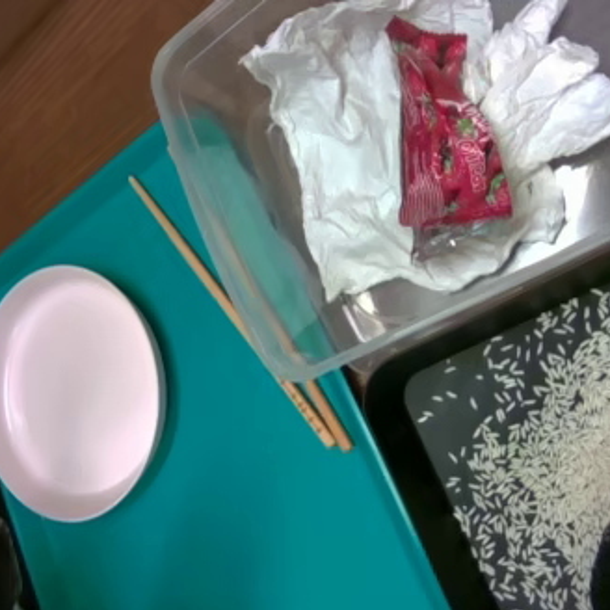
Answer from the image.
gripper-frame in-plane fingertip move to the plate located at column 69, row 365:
18.0 cm to the left / 14.4 cm down.
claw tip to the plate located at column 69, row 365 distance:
40.8 cm.
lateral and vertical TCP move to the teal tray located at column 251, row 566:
3.3 cm to the left / 22.8 cm down.
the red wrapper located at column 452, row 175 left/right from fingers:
7.1 cm to the right.
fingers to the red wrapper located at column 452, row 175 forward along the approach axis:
22.3 cm.
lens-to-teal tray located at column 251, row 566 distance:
39.0 cm.
